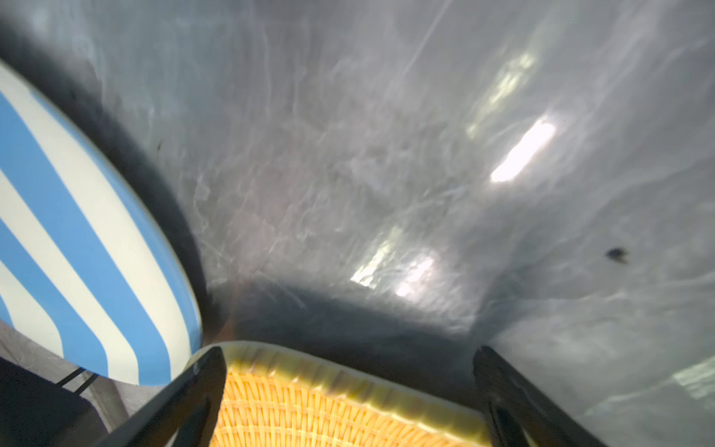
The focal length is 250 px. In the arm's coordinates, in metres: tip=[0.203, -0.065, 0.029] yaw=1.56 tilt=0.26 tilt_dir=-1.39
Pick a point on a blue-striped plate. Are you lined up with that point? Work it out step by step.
Blue-striped plate: at (77, 239)
Going straight down, the gripper lands at: (357, 316)
Gap right in the image ≈ -0.142 m
Gap up in the image ≈ 0.017 m
Image right, in the arm's axes = (cos(yaw), sin(yaw)) = (cos(1.56), sin(1.56)) = (0.011, 1.000)
Image up, in the arm's axes = (-sin(yaw), cos(yaw)) = (-1.000, 0.011)
Move = gap right × image right + gap up × image up = -0.142 × (0.011, 1.000) + 0.017 × (-1.000, 0.011) = (-0.019, -0.142) m
Goal = tip + move = (0.203, -0.065) + (-0.019, -0.142) = (0.184, -0.207) m
Length of the move = √((-0.019)² + (-0.142)²) = 0.143 m
Lined up (within 0.02 m)? 0.143 ≥ 0.02, so no
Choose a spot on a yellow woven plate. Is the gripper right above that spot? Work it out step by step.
Yellow woven plate: at (329, 406)
Going straight down, the gripper lands at: (357, 316)
Gap right in the image ≈ -0.006 m
Gap up in the image ≈ -0.023 m
Image right, in the arm's axes = (cos(yaw), sin(yaw)) = (cos(1.56), sin(1.56)) = (0.011, 1.000)
Image up, in the arm's axes = (-sin(yaw), cos(yaw)) = (-1.000, 0.011)
Move = gap right × image right + gap up × image up = -0.006 × (0.011, 1.000) + (-0.023) × (-1.000, 0.011) = (0.023, -0.006) m
Goal = tip + move = (0.203, -0.065) + (0.023, -0.006) = (0.226, -0.071) m
Length of the move = √(0.023² + (-0.006)²) = 0.024 m
Lined up (within 0.02 m)? 0.024 ≥ 0.02, so no
